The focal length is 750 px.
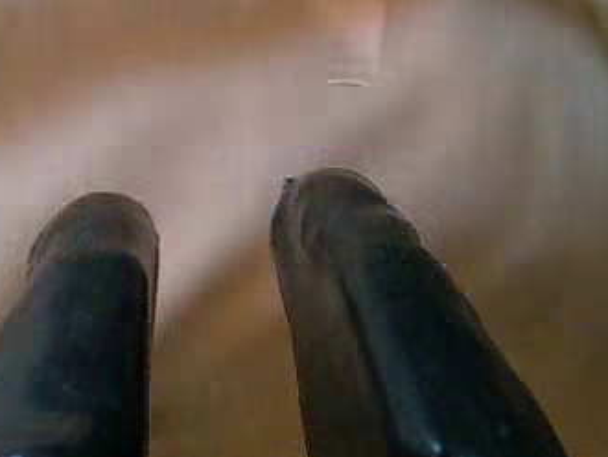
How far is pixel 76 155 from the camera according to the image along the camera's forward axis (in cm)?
14.1

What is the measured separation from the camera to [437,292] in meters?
0.070

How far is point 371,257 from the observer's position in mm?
73

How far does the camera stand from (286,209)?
0.317 ft

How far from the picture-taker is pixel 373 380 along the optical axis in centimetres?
6.2

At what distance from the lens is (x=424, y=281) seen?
0.071 metres

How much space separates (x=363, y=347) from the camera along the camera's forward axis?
65 mm

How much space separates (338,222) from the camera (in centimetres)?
8.1

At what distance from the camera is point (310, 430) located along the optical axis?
0.080m

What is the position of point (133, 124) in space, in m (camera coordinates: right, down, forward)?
(-0.034, -0.020, 0.144)
